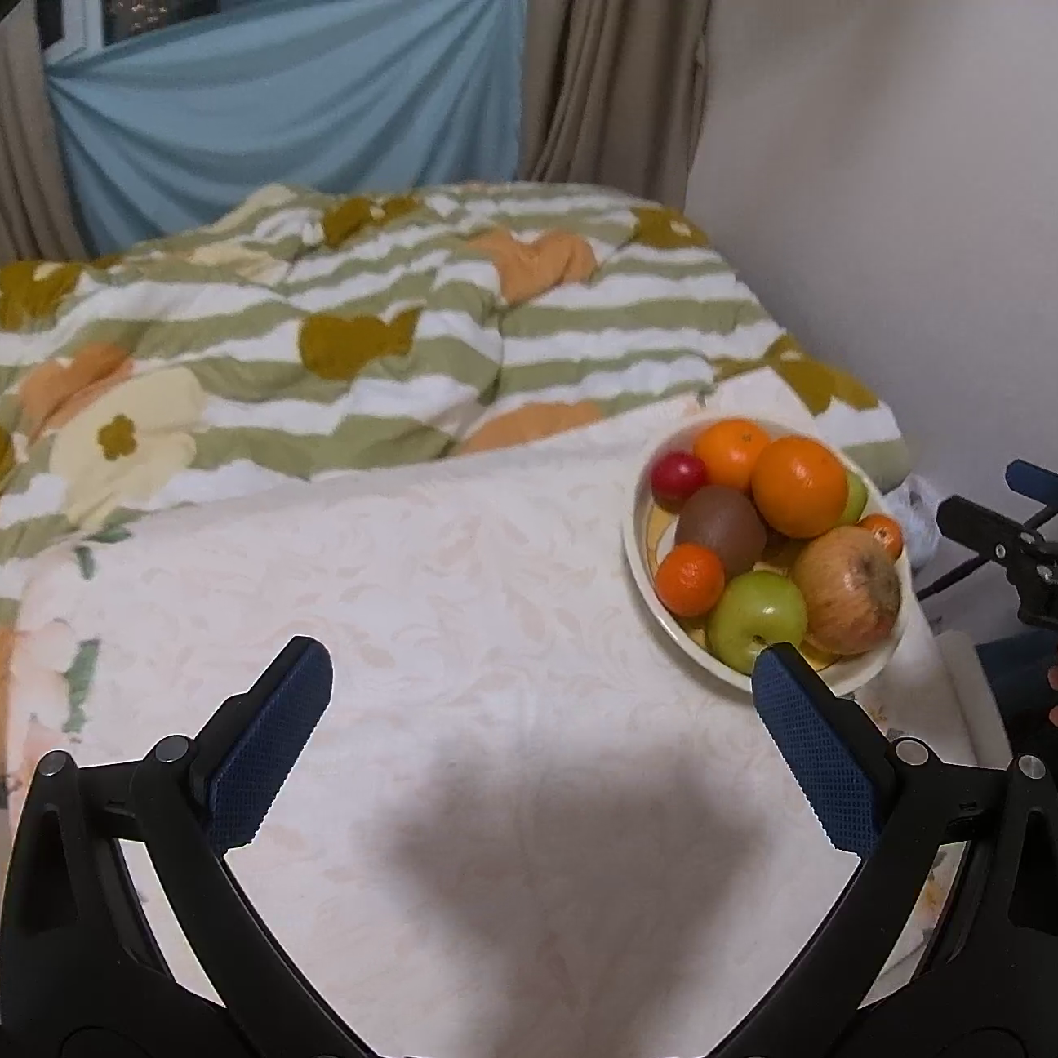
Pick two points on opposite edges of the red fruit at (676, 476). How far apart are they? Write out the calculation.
Actual span ~ 3.6 cm
Edges: (654, 498), (697, 457)
Span in the image = sqrt((697 - 654)**2 + (498 - 457)**2) = 59 px
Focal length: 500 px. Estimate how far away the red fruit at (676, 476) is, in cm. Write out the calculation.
Distance from the camera = focal length * actual span / span in the image = 500 * 3.6 / 59 = 30.5 cm
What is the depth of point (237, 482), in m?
0.496
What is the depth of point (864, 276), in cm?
70.8
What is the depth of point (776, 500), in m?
0.247
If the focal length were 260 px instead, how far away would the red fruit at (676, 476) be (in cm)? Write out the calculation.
Distance from the camera = focal length * actual span / span in the image = 260 * 3.6 / 59 = 15.9 cm
